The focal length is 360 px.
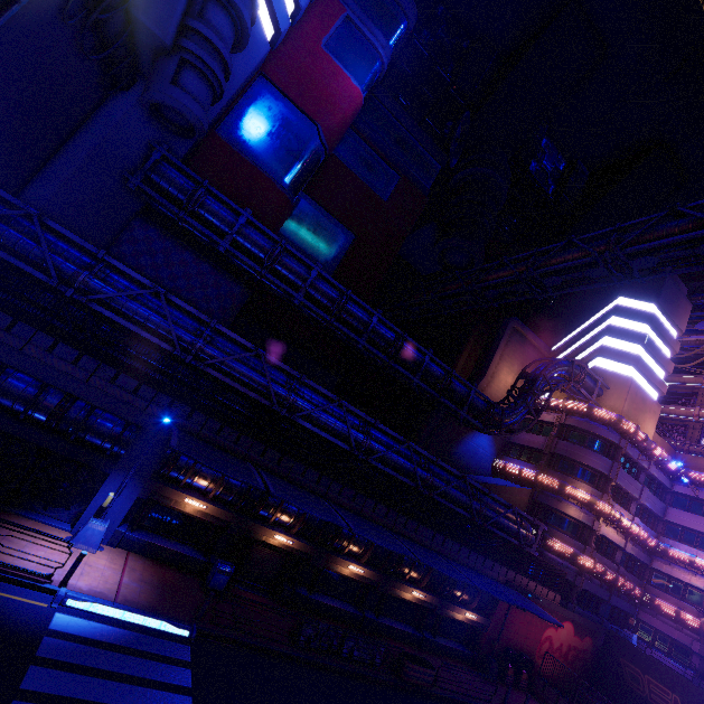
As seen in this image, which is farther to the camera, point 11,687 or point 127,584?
point 127,584

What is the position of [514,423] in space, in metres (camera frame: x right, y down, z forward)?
(13.86, 6.11, 30.65)

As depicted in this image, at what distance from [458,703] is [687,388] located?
48884mm

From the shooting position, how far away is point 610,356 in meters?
36.0

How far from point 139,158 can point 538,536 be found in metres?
34.3

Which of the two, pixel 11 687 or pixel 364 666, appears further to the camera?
pixel 364 666

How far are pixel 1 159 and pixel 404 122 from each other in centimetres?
3451

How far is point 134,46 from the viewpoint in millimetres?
15090

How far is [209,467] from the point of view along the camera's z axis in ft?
43.5

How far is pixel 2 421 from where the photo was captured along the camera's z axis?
14.1 meters

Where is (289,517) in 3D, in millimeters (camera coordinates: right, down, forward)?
(-3397, 8953, 19386)

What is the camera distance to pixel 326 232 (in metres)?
33.3

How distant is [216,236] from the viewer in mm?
19521

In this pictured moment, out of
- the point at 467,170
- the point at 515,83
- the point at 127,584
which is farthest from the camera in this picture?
the point at 515,83

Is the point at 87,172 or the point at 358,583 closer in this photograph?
the point at 87,172

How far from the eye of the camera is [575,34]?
4747 centimetres

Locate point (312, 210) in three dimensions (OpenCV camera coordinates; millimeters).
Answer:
(-3589, -12896, 32687)

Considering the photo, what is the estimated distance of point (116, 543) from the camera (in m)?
15.8

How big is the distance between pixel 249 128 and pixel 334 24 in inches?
414

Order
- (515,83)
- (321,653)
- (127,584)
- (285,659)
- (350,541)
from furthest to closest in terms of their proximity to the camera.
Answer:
(515,83), (350,541), (321,653), (285,659), (127,584)

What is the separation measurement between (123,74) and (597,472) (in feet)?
140

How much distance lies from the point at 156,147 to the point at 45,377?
12.4m

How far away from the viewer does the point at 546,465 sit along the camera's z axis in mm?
33868
